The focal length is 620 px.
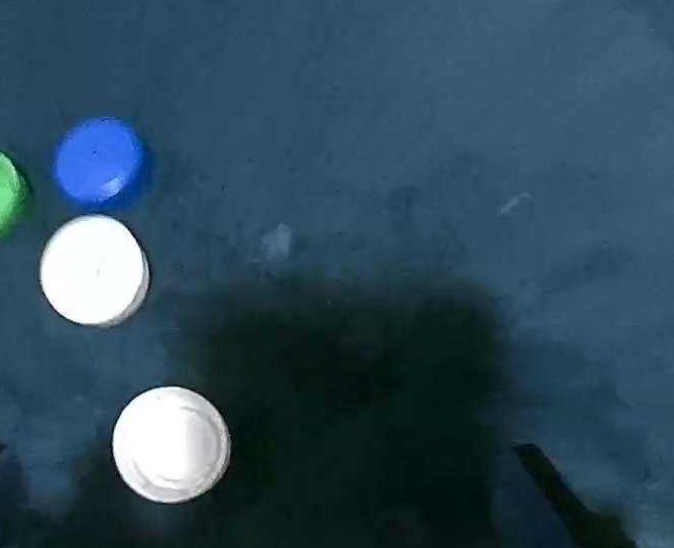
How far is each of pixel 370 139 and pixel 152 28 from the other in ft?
0.276

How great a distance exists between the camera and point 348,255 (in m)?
0.176

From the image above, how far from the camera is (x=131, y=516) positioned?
0.159 meters

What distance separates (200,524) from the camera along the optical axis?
159mm

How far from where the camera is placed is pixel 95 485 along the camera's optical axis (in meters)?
0.161

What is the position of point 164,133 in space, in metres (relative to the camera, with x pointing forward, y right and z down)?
(0.185, -0.053, -0.044)

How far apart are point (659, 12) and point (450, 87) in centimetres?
9.7

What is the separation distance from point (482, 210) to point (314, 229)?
50 mm

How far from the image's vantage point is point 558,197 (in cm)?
18.0

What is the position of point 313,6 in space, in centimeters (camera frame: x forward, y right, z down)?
(19.4, -0.6, -8.9)

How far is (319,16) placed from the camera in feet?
0.633

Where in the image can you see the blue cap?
(101, 161)

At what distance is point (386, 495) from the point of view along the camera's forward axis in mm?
161

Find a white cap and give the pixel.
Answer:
[170, 445]

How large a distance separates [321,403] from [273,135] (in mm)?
80

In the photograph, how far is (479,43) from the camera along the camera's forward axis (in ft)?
0.629
